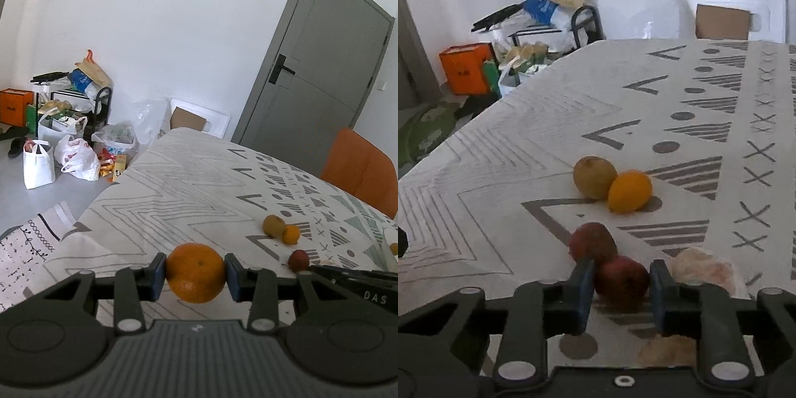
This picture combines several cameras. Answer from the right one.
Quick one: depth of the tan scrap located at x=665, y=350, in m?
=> around 0.135 meters
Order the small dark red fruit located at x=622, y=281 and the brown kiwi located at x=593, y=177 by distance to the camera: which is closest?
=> the small dark red fruit
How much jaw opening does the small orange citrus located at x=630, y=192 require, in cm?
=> around 2.6 centimeters
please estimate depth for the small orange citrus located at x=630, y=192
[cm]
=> around 20.8 centimeters
